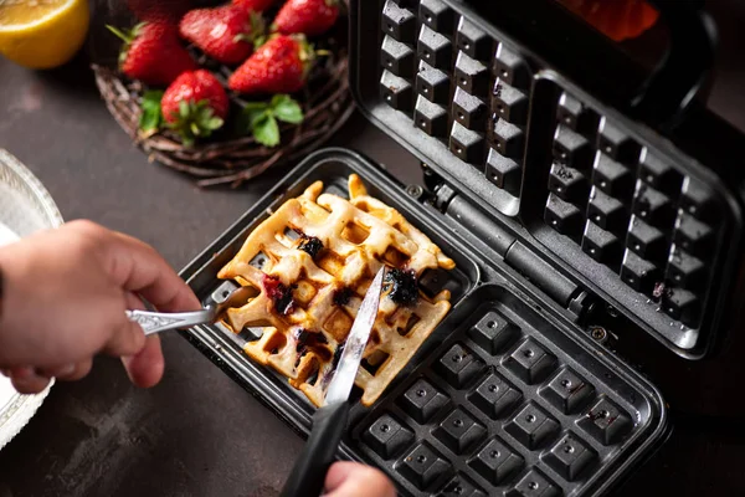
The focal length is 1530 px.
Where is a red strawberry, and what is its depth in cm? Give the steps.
Pixel: (153, 54)
Endpoints: (108, 27), (196, 68)
Apparent size = √((196 - 108)² + (68 - 27)²) = 97 px
True size ≈ 5.3 cm
Distance from the camera = focal length × true size / apparent size = 1530 × 5.3 / 97 = 83.6 cm
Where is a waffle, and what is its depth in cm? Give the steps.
Pixel: (335, 288)
Endpoints: (226, 311), (452, 266)
Apparent size = √((452 - 226)² + (311 - 266)²) = 230 px
True size ≈ 11.0 cm
Distance from the camera = focal length × true size / apparent size = 1530 × 11.0 / 230 = 73.2 cm
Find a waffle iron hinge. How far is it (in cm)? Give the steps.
Pixel: (514, 252)
Endpoints: (435, 189), (589, 312)
Apparent size = √((589 - 435)² + (312 - 189)²) = 197 px
True size ≈ 9.5 cm
Distance from the camera = focal length × true size / apparent size = 1530 × 9.5 / 197 = 73.8 cm
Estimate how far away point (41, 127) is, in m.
0.885
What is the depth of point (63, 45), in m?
0.868
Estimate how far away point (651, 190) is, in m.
0.644
